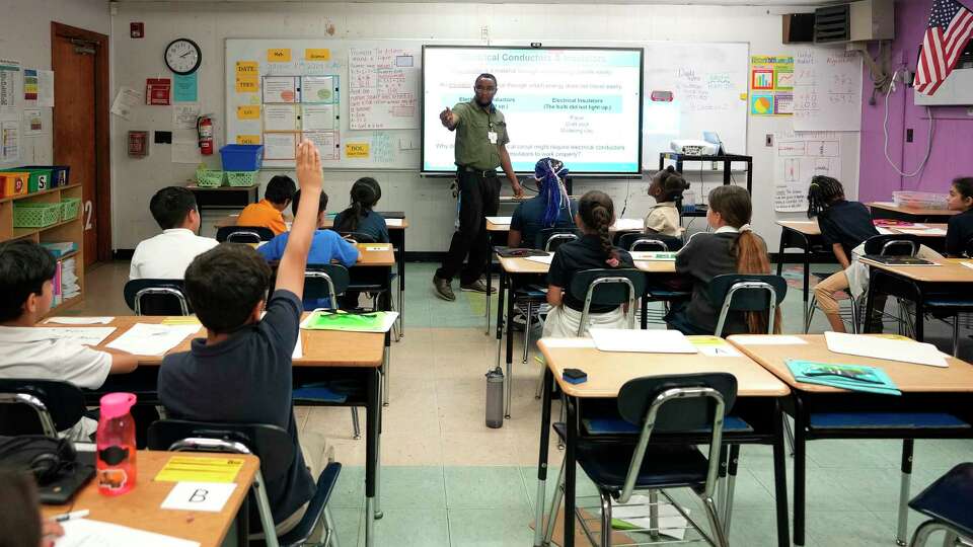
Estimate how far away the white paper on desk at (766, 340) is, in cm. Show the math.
Edge pixels: (727, 339), (804, 339)
True size ≈ 26.9 cm
Size in pixels = 804 - 727 = 77 px
Focal length ≈ 920 px
Distance from the camera = focal length · true size / size in pixels = 920 · 26.9 / 77 = 321.4 cm
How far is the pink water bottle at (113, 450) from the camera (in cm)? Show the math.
Edge pixels: (116, 392), (115, 495)
True size ≈ 20.0 cm
Size in pixels = √((116 - 115)² + (495 - 392)²) = 103 px
Distance from the camera = focal length · true size / size in pixels = 920 · 20.0 / 103 = 178.6 cm
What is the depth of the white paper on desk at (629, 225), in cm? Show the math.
Edge pixels: (612, 225), (644, 224)
True size ≈ 22.8 cm
Size in pixels = √((644 - 612)² + (225 - 224)²) = 32 px
Distance from the camera = focal length · true size / size in pixels = 920 · 22.8 / 32 = 655.5 cm
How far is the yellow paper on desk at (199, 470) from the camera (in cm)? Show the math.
Edge pixels: (162, 468), (242, 468)
True size ≈ 16.6 cm
Size in pixels = 242 - 162 = 80 px
Distance from the camera = focal length · true size / size in pixels = 920 · 16.6 / 80 = 190.9 cm
